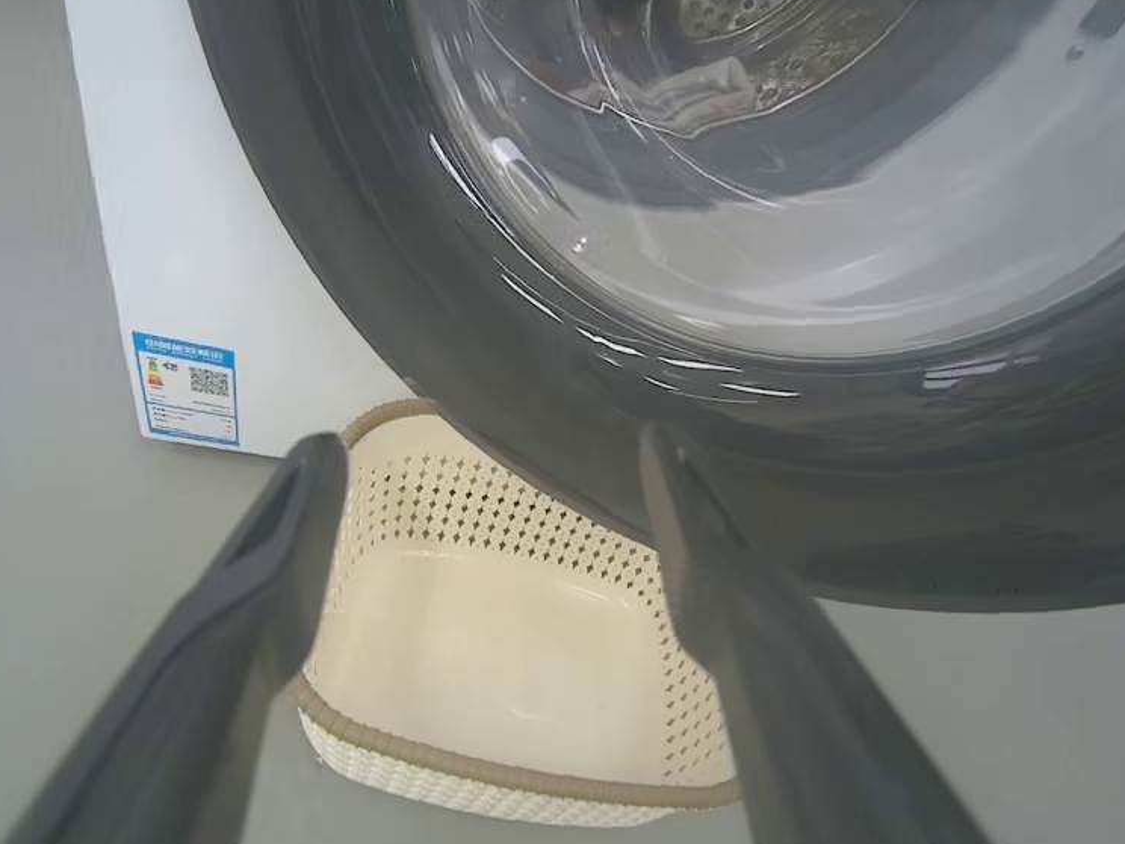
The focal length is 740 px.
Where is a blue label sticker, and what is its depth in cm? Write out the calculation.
Pixel: (186, 387)
Endpoints: (140, 392), (236, 386)
Size in the image = sqrt((236 - 140)^2 + (392 - 386)^2) = 96 px
Actual size ≈ 6.8 cm
Distance = focal length * actual size / size in the image = 740 * 6.8 / 96 = 52.4 cm
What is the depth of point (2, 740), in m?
0.408
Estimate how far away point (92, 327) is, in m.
0.614
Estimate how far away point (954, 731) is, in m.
0.536
